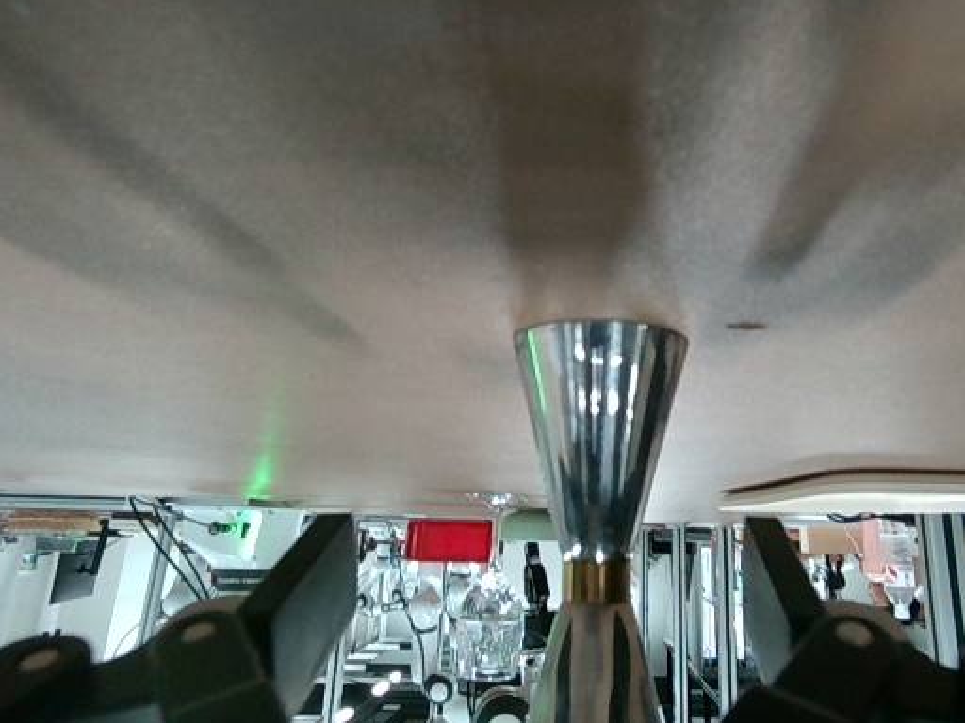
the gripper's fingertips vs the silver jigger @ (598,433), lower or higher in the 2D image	Lower
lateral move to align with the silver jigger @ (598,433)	Right by 1 cm
